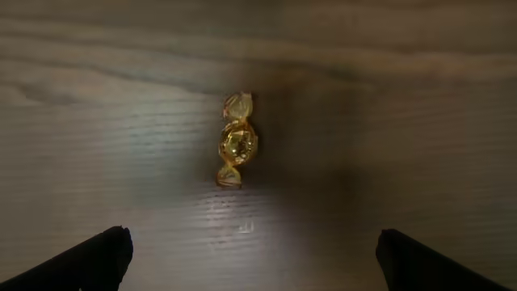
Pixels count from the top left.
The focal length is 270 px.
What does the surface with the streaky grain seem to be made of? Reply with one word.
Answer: Wood
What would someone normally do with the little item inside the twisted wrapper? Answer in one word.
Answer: Eat
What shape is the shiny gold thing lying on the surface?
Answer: It has a rounded middle with a twisted, flared end on either side.
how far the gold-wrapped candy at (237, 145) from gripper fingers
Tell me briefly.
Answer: The Euclidean distance from the gripper fingertips to the gold-wrapped candy at (237, 145) is 6.7cm.
